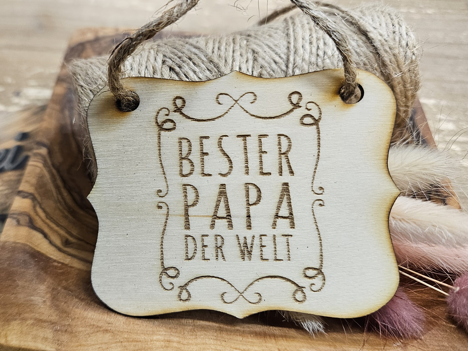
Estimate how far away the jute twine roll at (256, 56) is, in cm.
16.5
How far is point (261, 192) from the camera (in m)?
0.139
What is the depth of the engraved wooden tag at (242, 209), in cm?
14.1
